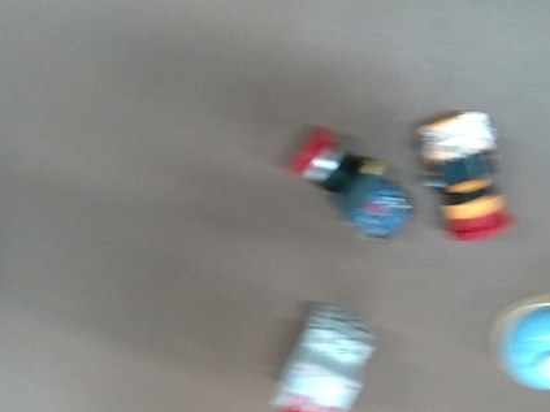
**From the camera, how far is the red push button @ 353,187 in cm?**
Around 32.7 cm.

**Quick one: depth of the orange-striped button @ 463,176 in cm?**
Around 31.3 cm.

**Give me the depth of the white breaker @ 327,367. [cm]**
Around 33.0 cm.

**So how far away from us is point 312,142 in this picture in cm?**
Around 35.0 cm.

**Camera distance of point 314,346 in cm?**
Around 34.5 cm.

**how far away is point 324,239 from the camera in this shot
[cm]**
Around 36.9 cm.

**how far away is the red push button @ 353,187 from the orange-striped button @ 463,176
[cm]**
Around 6.8 cm.

